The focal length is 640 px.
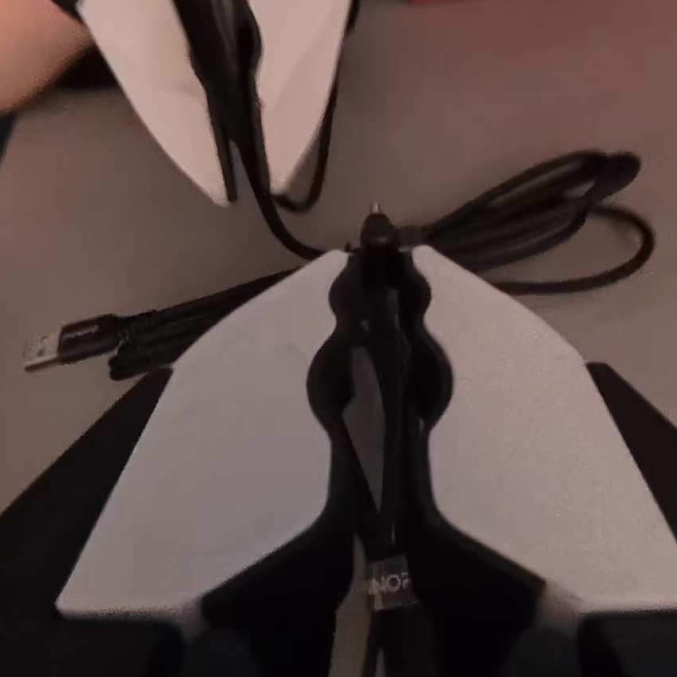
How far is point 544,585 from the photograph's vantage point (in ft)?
0.22

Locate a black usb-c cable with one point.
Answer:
(396, 455)

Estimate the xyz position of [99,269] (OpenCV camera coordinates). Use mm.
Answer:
(-112, -34, 314)

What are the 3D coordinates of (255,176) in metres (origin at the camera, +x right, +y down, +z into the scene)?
(-0.020, -0.041, 0.159)

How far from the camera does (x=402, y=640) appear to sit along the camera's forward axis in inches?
7.68

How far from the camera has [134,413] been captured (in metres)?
0.09

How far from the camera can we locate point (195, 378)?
9.6cm

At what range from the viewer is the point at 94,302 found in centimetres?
30.7

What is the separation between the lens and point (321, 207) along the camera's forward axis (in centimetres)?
28.2

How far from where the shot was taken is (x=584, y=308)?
224 mm

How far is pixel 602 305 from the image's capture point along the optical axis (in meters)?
0.22
